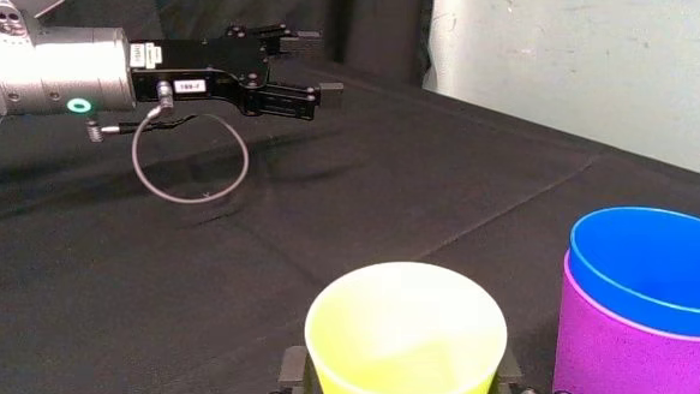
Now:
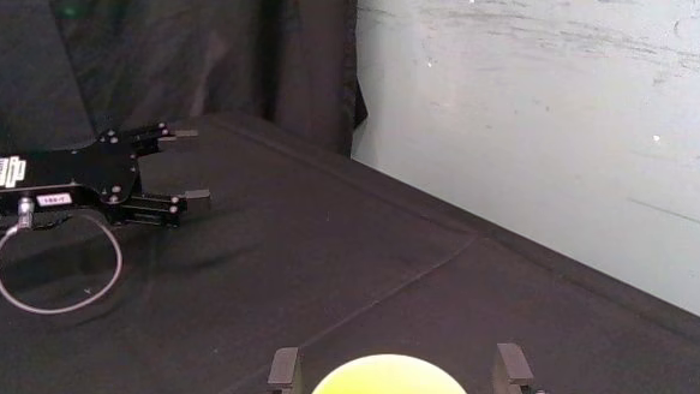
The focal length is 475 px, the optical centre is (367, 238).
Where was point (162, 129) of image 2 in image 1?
[284, 29]
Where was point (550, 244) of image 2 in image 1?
hidden
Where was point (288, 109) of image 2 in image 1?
[358, 58]
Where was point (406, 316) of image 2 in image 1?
[546, 220]
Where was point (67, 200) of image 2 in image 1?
[202, 87]
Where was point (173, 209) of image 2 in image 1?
[310, 98]
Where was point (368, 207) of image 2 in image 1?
[472, 132]
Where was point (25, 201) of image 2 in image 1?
[164, 84]
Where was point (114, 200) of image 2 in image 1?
[253, 85]
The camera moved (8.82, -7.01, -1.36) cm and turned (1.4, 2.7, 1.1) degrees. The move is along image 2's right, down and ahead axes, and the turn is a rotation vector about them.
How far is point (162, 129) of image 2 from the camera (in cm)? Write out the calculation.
In image 1: (284, 29)
Lens distortion: small
Corrected for the turn = (284, 29) rotated by (-1.4, -2.7, -1.1) degrees = (258, 43)
Disparity in x = 258 - 162 = 96 px
Pixels from centre = 258 - 367 = -109 px
Depth = (focal length * move right - pixels from centre * move ahead) / disparity = (475 * 8.82 - (-109) * (-1.36)) / 96 = (4189.5 - 148.24) / 96 = 4041.26 / 96 = 42.1 cm
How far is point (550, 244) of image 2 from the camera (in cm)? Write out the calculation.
In image 1: hidden, so can't triangulate
Depth by eye ~ 77.2 cm
